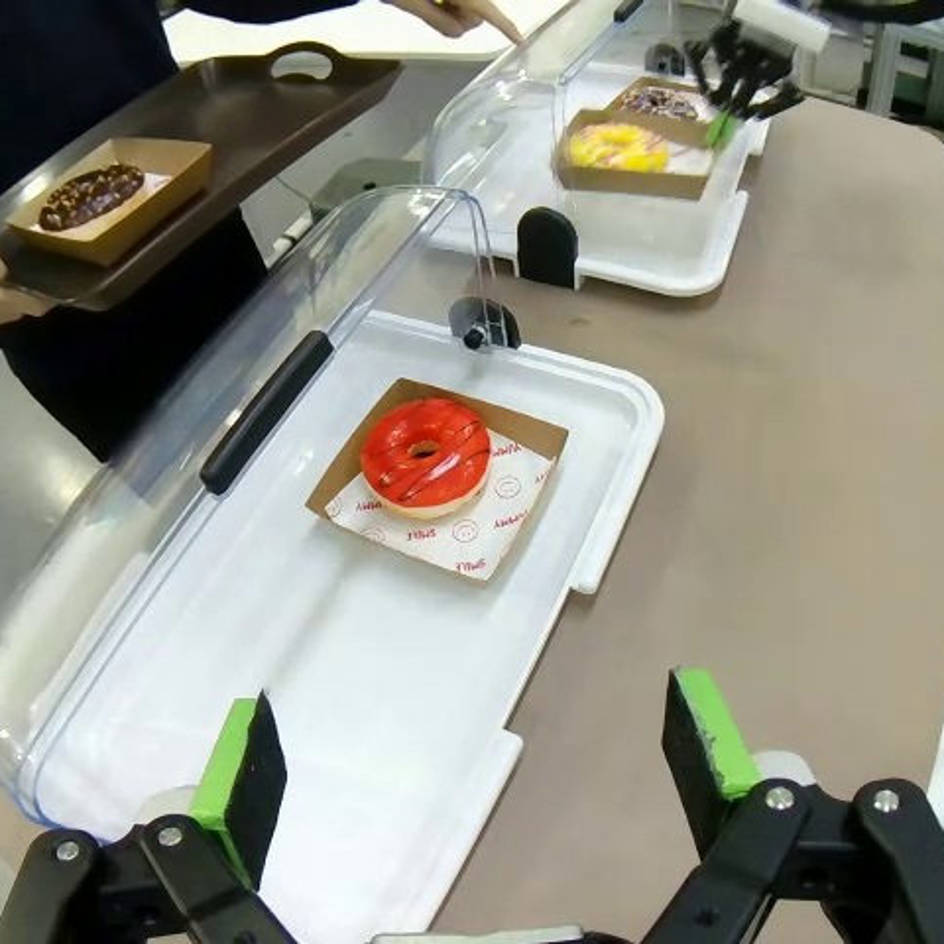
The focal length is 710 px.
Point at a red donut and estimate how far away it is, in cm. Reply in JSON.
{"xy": [425, 453], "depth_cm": 49.5}
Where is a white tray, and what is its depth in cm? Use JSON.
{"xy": [396, 663], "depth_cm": 43.9}
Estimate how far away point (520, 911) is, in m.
0.348
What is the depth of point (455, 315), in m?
0.533
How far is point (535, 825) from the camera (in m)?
0.375
